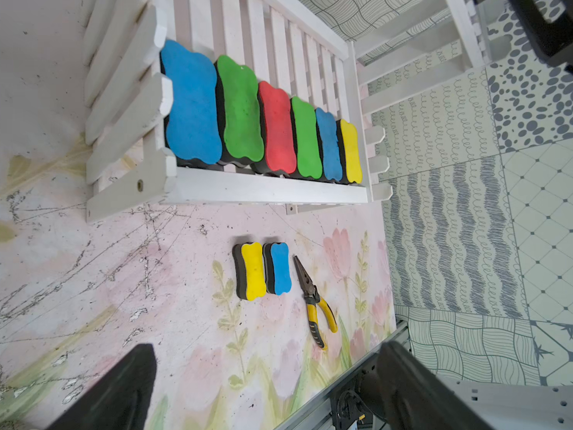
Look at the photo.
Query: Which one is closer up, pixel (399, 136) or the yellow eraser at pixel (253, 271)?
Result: The yellow eraser at pixel (253, 271)
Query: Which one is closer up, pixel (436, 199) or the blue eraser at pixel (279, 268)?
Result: The blue eraser at pixel (279, 268)
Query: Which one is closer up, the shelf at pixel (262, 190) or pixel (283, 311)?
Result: The shelf at pixel (262, 190)
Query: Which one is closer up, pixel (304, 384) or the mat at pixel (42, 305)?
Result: The mat at pixel (42, 305)
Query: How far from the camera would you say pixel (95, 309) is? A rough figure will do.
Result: About 23 centimeters
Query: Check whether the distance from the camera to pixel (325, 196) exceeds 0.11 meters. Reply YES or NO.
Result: YES
